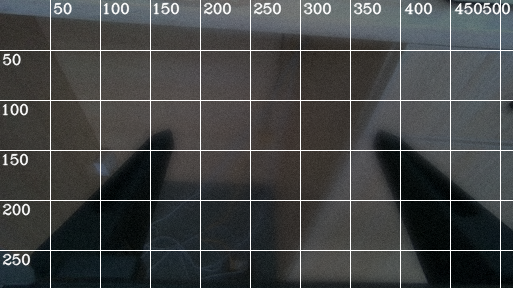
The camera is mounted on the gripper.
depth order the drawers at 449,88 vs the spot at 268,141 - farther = spot at 268,141
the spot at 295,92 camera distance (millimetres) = 804
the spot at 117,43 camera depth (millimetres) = 783
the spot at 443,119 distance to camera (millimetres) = 321
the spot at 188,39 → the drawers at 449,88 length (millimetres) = 677
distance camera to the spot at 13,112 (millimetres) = 692
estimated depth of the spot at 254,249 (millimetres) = 1064
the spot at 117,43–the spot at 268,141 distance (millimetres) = 588
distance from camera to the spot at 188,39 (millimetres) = 772
